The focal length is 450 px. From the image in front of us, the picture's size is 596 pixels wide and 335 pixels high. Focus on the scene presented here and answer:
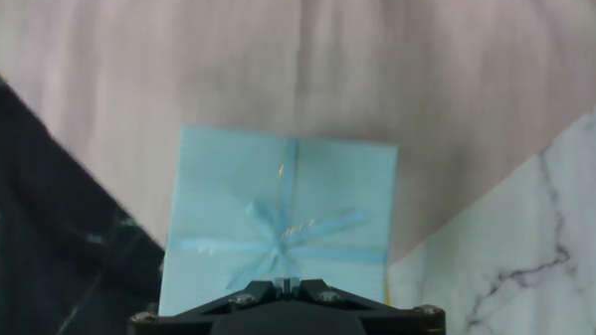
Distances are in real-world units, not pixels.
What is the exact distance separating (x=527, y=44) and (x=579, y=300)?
23.1cm

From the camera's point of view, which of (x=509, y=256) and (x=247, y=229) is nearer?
(x=247, y=229)

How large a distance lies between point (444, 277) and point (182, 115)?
0.259 metres

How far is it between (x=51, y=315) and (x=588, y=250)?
454 mm

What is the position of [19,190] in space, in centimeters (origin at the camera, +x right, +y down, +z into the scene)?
(-21.8, 1.8, 35.2)

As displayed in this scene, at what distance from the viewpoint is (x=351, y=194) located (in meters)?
0.300

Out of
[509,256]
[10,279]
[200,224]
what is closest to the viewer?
[200,224]

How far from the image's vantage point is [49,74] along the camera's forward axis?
0.355 meters

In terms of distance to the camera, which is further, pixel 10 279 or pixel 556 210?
pixel 556 210

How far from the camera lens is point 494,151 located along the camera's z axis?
1.288 feet

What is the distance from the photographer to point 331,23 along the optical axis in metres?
0.378

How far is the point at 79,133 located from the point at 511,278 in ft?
1.253

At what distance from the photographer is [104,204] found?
1.177 feet

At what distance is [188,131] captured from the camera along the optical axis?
0.964ft

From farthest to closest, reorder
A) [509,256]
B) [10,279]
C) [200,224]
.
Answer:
[509,256]
[10,279]
[200,224]

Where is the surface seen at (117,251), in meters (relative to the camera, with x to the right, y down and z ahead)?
(-0.143, 0.067, 0.359)

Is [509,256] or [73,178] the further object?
[509,256]

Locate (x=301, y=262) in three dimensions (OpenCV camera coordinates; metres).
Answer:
(0.003, 0.061, 0.290)

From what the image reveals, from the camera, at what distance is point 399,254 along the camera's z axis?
384mm

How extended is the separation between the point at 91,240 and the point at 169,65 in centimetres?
15.3

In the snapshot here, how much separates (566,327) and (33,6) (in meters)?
0.522

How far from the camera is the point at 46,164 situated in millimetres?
354

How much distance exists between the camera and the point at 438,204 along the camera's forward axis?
0.387 meters
